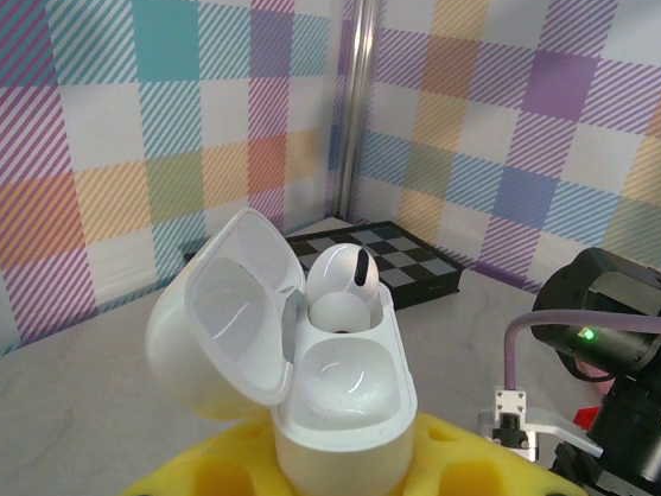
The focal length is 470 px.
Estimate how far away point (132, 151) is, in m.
0.546
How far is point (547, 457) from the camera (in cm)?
43.9
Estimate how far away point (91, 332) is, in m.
0.523
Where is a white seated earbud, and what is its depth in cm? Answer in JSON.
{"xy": [342, 281], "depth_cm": 9.0}
